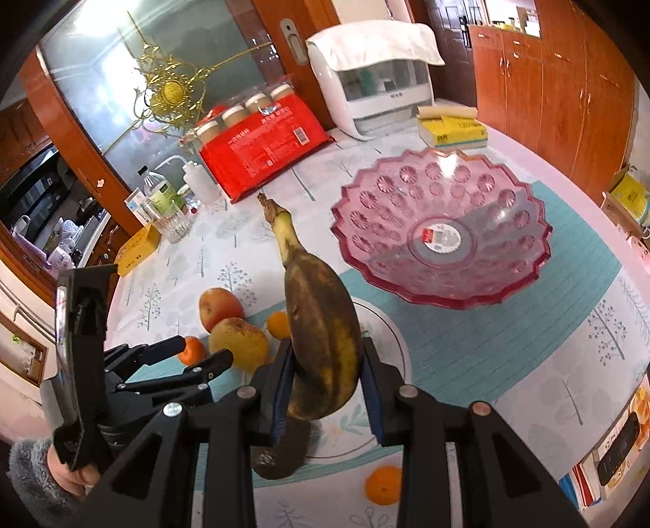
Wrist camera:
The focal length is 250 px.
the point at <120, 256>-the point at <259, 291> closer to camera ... point at <259, 291>
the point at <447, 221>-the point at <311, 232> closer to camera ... point at <447, 221>
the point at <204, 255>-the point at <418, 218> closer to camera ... point at <418, 218>
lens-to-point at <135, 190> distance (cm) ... 58.4
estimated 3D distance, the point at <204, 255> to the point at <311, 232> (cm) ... 23.6
